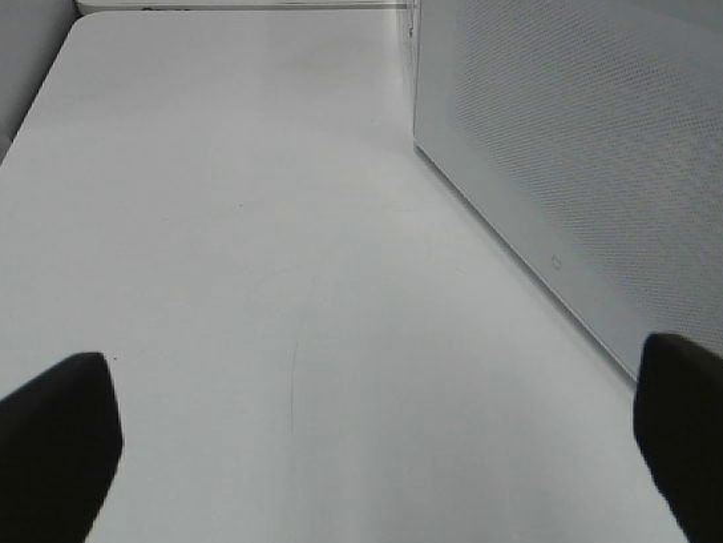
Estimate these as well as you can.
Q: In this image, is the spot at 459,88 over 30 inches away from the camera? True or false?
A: False.
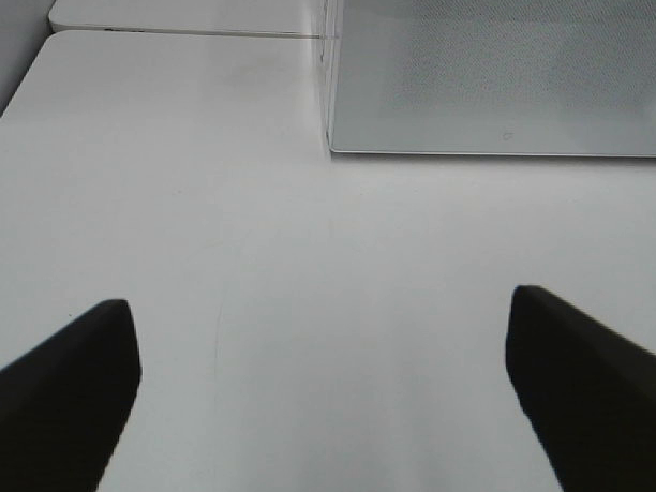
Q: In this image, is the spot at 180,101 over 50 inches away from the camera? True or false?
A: False.
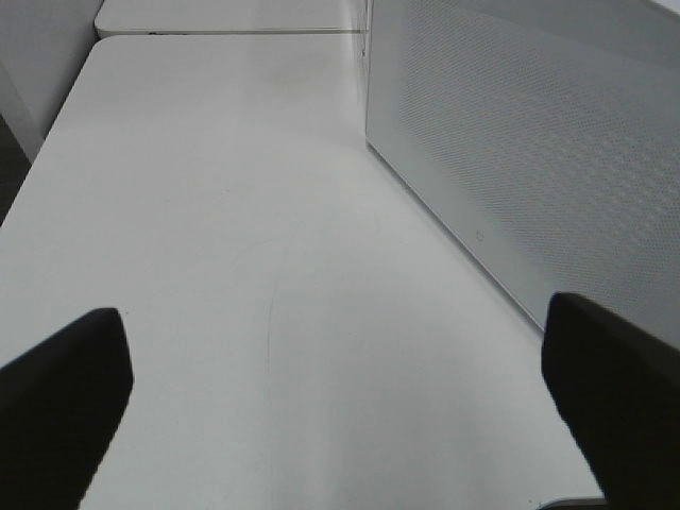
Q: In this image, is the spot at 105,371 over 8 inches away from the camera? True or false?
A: False.
